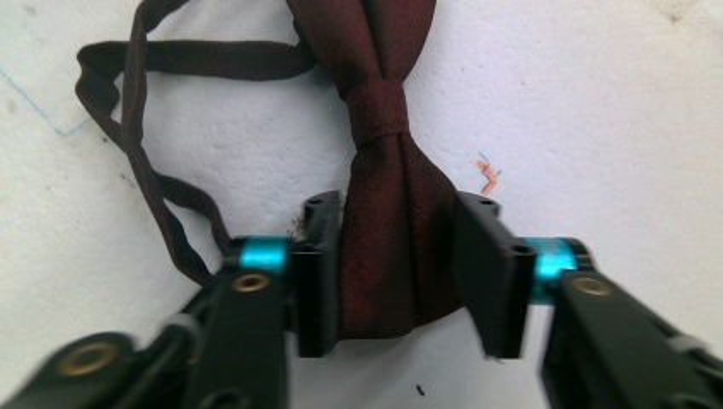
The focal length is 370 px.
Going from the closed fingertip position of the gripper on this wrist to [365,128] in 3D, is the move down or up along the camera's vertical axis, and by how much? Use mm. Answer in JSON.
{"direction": "up", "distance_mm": 26}

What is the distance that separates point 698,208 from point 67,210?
204 millimetres

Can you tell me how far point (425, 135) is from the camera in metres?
0.122

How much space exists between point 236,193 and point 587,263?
9.7 centimetres

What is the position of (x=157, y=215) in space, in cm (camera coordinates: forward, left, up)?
(11.3, 6.3, -0.3)

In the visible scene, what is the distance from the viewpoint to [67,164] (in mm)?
116

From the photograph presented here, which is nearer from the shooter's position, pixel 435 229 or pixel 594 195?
pixel 435 229

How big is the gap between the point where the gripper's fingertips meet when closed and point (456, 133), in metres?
0.039

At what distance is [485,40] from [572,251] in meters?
0.084

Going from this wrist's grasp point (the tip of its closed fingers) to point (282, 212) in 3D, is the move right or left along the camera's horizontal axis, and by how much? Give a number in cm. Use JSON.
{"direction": "left", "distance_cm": 3.5}

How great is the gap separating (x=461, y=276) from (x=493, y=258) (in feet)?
0.058

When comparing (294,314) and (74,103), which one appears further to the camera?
(74,103)

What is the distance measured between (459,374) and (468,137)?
0.245 ft

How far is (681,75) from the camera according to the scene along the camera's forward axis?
0.129m

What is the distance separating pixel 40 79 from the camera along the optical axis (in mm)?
119

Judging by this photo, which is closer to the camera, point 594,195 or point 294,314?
point 294,314

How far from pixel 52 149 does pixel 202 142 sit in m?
0.047

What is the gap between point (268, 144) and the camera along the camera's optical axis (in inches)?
4.70

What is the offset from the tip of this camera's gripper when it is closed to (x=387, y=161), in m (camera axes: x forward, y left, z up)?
(-0.023, 0.003, 0.018)

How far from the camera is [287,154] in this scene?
0.119 m

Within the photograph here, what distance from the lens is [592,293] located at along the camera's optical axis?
0.212ft

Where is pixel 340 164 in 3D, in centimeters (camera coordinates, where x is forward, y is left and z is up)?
(11.9, 0.7, 1.3)

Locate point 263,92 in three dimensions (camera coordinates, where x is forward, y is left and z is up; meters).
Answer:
(0.122, 0.032, 0.037)

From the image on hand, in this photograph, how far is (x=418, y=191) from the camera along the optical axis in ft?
0.299

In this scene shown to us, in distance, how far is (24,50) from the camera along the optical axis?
12.0 cm
